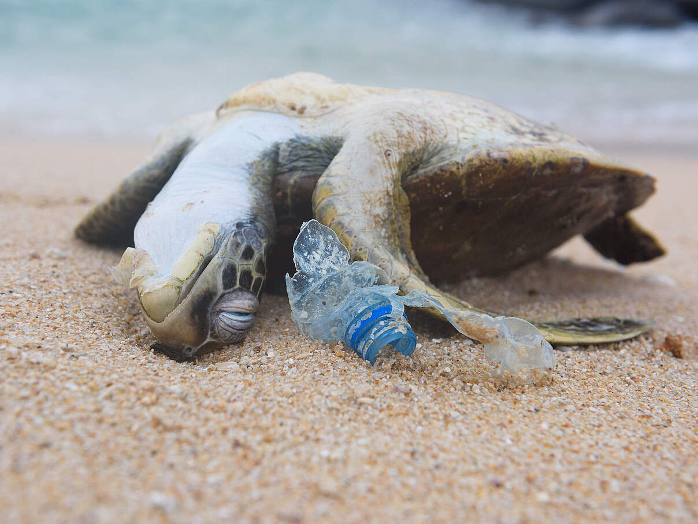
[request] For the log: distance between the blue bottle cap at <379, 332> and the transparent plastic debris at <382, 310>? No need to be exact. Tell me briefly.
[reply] Looks like 1 cm.
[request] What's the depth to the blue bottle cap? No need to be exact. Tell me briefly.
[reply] Looks like 28 cm.
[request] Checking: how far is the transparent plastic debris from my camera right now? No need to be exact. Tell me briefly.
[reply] About 28 cm from the camera.
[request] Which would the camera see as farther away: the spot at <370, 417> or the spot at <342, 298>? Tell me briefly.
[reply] That's the spot at <342, 298>.
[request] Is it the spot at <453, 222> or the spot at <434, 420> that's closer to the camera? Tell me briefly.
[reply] It's the spot at <434, 420>.
